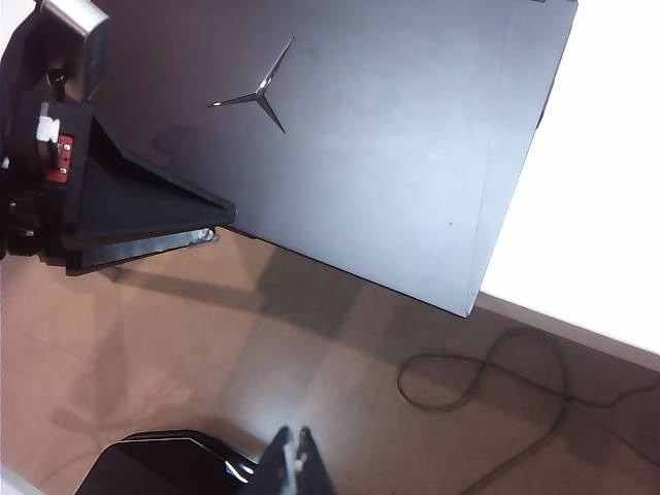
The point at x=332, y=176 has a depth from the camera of 29 centimetres.
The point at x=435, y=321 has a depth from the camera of 103 centimetres.
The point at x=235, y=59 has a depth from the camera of 34 centimetres.
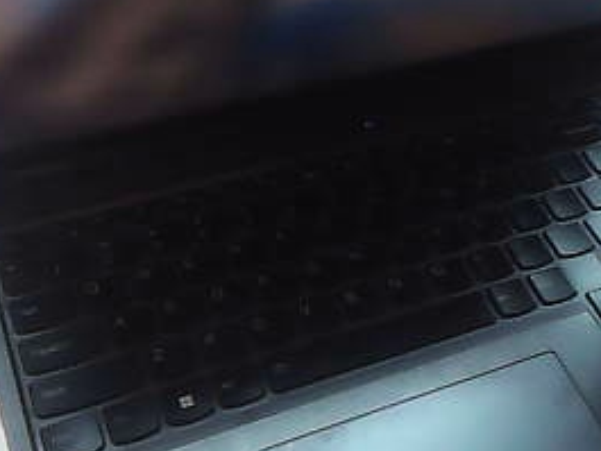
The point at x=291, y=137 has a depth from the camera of 46 centimetres.
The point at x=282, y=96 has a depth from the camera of 45 centimetres.
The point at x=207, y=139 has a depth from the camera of 45 centimetres.
